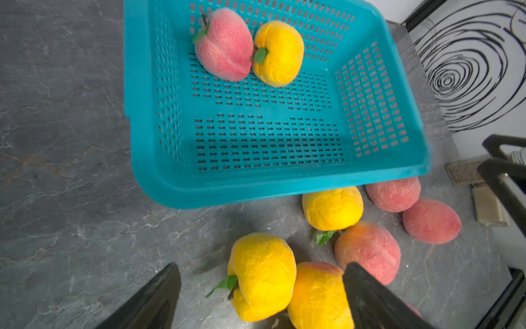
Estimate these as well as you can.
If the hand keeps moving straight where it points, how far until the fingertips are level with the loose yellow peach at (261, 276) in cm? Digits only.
4.2
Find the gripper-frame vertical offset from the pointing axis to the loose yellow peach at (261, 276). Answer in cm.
6.7 down
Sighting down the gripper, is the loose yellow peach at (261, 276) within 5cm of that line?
no
